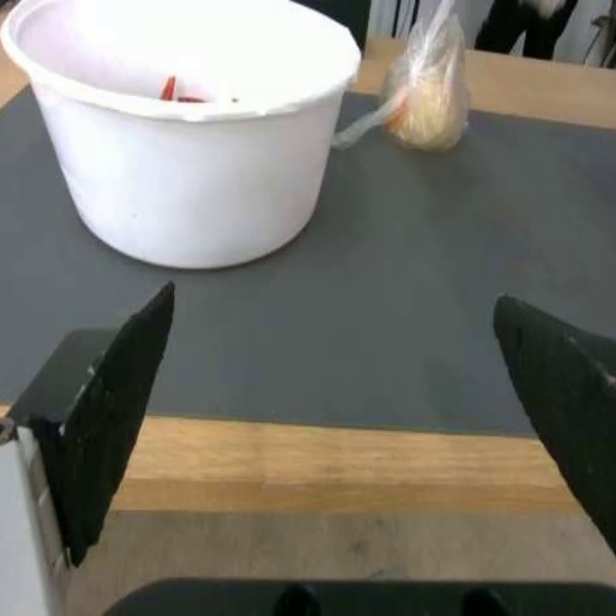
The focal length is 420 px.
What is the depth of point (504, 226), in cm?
35.6
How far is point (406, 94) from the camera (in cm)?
41.4
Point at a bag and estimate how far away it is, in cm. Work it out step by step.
Position in the image: (425, 97)
Endpoints: (390, 70), (465, 124)
Apparent size = √((465 − 390)² + (124 − 70)²) = 92 px
Physical size ≈ 9.0 cm
Depth = focal length × physical size / apparent size = 420 × 9.0 / 92 = 41.1 cm
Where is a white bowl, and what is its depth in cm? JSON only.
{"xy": [186, 185], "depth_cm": 22.9}
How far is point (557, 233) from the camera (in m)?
0.359
